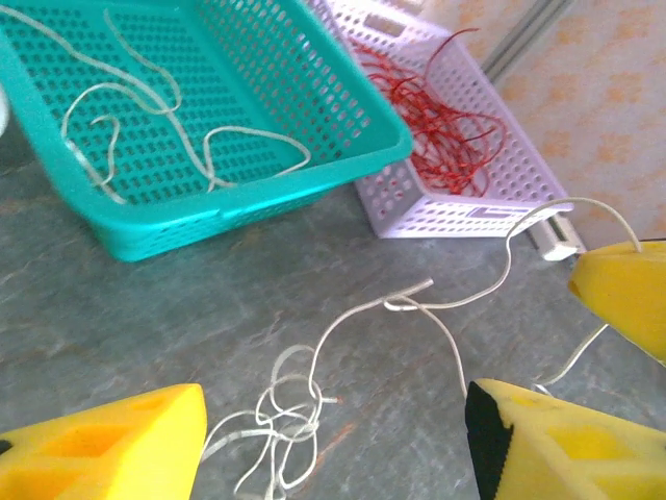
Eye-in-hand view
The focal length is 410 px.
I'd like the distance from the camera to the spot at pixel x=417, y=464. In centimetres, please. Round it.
About 30 cm.
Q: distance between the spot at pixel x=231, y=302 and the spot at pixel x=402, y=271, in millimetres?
About 179 mm.
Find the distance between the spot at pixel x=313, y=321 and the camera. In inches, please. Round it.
About 13 in.
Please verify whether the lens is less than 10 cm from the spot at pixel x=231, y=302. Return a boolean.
False
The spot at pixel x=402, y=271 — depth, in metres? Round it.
About 0.40 m.
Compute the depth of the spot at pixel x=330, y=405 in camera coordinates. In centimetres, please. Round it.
About 29 cm.
